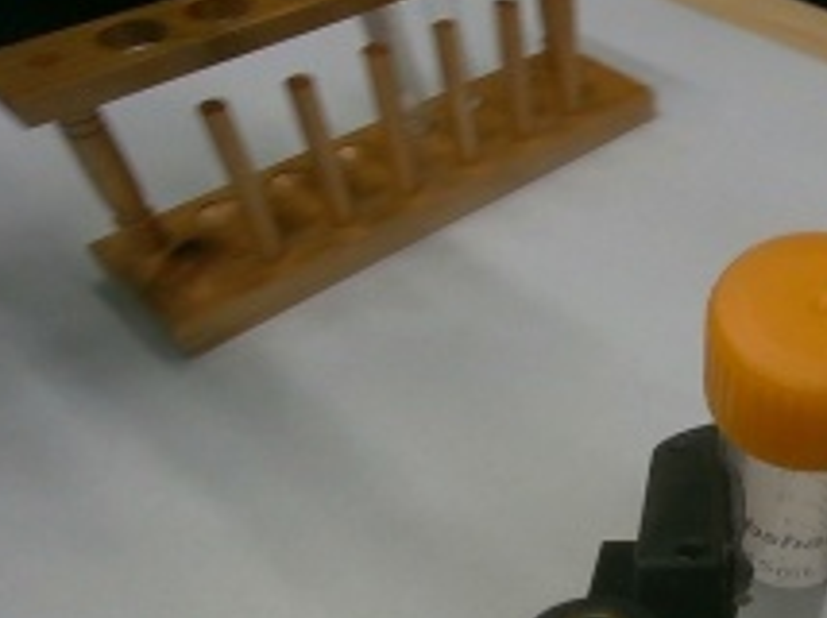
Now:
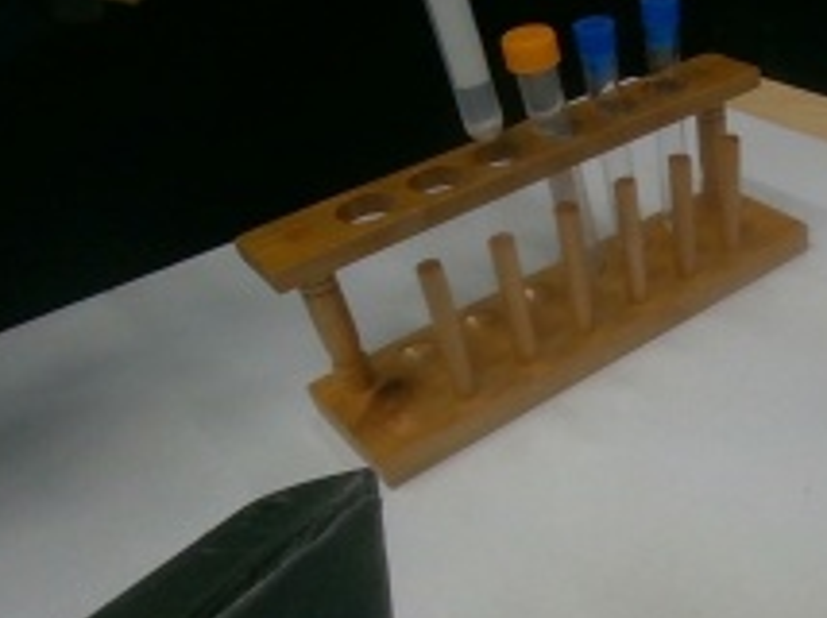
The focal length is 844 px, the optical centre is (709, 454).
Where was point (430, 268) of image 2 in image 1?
[214, 109]
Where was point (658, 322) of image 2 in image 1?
[491, 187]
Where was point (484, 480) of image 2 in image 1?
[295, 349]
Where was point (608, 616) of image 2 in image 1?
[424, 484]
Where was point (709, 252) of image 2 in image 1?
[547, 115]
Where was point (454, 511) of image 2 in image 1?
[260, 381]
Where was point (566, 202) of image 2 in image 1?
[376, 44]
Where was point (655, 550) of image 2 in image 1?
[476, 419]
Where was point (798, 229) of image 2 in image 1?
[643, 95]
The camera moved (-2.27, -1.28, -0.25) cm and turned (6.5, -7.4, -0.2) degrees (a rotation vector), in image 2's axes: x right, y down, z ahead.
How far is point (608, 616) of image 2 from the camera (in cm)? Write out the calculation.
In image 1: (424, 484)
Lens distortion: small
With the camera's turn undone = (424, 484) rotated by (-6.5, 7.4, 0.2) degrees = (539, 577)
Parallax in x = 539 - 608 = -69 px
Pixels from centre = 539 - 709 = -170 px
Depth = (focal length * move right - pixels from centre * move ahead) / parallax = (844 * (-2.27) - (-170) * (-0.25)) / (-69) = (-1915.88 - 42.5) / (-69) = -1958.38 / (-69) = 28.4 cm
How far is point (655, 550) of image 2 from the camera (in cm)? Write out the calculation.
In image 1: (476, 419)
Lens distortion: small
With the camera's turn undone = (476, 419) rotated by (-6.5, 7.4, 0.2) degrees = (590, 514)
Parallax in x = 590 - 655 = -65 px
Pixels from centre = 590 - 709 = -119 px
Depth = (focal length * move right - pixels from centre * move ahead) / parallax = (844 * (-2.27) - (-119) * (-0.25)) / (-65) = (-1915.88 - 29.75) / (-65) = -1945.63 / (-65) = 29.9 cm
